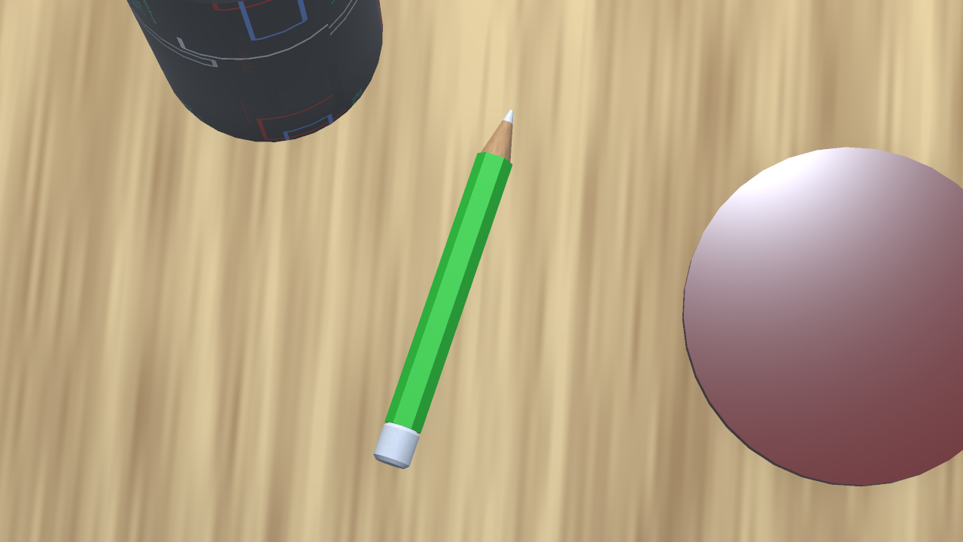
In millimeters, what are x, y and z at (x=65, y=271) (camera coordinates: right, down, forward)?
(-111, 0, 580)

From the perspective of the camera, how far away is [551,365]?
1.887 ft

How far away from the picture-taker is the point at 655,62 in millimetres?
591

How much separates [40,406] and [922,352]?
232 millimetres

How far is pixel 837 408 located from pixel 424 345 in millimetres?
109

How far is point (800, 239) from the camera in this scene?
22.74 inches

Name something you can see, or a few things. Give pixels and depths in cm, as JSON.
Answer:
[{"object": "coaster", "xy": [834, 316], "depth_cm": 57.4}]

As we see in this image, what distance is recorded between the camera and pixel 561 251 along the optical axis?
22.88 inches

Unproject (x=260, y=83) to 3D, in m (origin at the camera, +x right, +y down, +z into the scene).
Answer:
(-0.053, -0.045, 0.525)

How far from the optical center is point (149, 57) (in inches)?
23.26

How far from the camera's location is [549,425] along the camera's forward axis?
1.878ft

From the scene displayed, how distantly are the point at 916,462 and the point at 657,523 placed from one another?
0.227 feet

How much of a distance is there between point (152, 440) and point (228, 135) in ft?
0.277

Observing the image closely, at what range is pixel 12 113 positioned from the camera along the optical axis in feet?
1.928

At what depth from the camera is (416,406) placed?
0.564 meters
